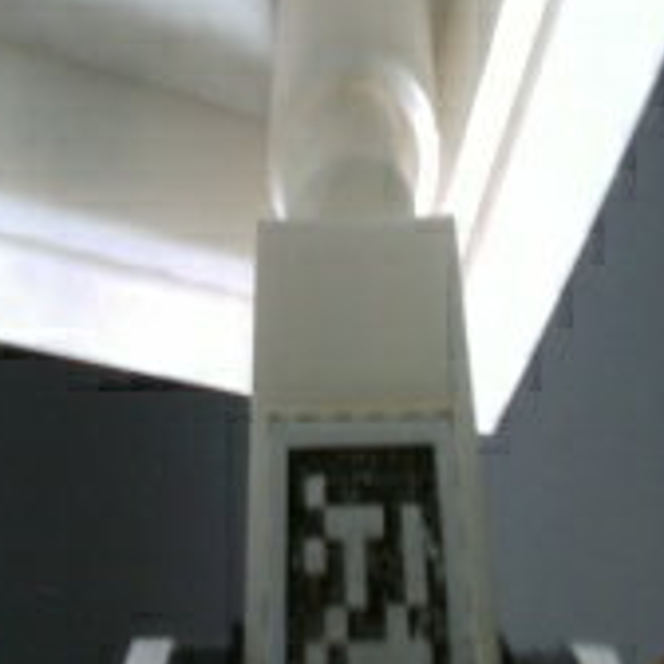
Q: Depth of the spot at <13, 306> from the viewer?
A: 13.5 cm
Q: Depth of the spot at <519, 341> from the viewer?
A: 14.1 cm
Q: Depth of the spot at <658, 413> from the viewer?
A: 20.6 cm
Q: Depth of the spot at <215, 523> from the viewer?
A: 23.8 cm
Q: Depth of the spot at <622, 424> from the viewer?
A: 20.9 cm
